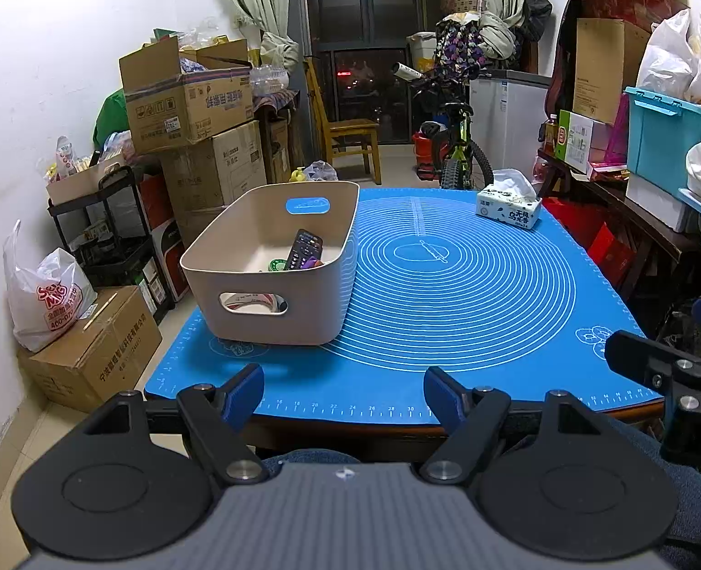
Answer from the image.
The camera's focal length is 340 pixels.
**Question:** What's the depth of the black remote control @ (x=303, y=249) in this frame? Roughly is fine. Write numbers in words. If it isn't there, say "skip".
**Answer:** five hundred forty-nine millimetres

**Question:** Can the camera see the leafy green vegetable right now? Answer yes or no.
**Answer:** no

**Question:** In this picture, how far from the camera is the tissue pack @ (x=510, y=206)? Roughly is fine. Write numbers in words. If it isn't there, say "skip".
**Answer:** six hundred forty-four millimetres

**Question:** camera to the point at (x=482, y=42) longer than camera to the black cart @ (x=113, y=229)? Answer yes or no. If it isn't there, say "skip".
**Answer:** yes

